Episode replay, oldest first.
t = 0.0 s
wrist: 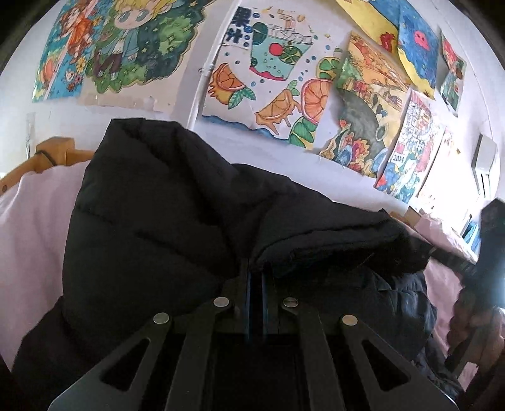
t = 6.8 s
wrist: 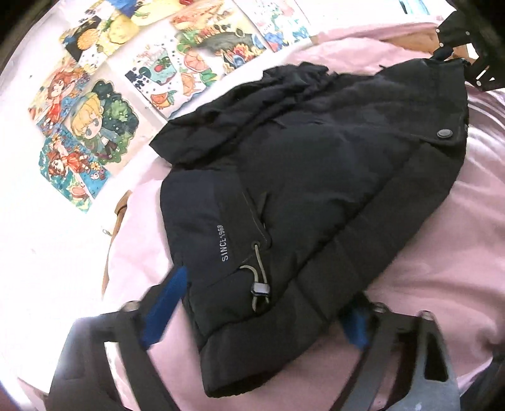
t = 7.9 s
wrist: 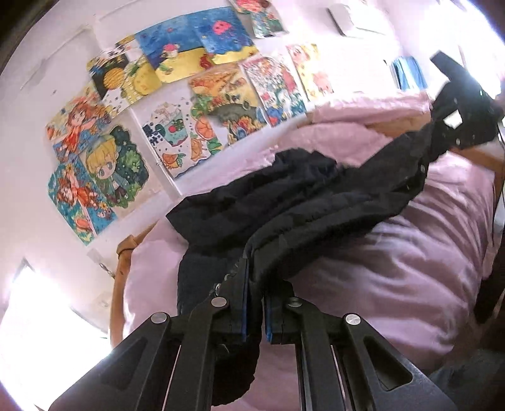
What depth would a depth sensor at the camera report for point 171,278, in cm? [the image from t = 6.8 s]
around 9.2 centimeters
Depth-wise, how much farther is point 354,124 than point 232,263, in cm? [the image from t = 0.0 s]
around 26.9 centimeters
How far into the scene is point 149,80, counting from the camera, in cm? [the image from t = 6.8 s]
around 51.7 centimeters
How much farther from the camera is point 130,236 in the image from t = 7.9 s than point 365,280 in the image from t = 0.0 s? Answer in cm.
55.5 centimeters
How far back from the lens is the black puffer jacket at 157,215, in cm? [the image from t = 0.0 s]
around 13.8 centimeters
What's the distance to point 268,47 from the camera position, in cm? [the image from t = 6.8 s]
around 61.0 centimeters
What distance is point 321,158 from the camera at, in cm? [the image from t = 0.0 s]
around 45.7 centimeters
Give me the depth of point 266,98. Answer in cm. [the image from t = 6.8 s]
around 35.5 centimeters
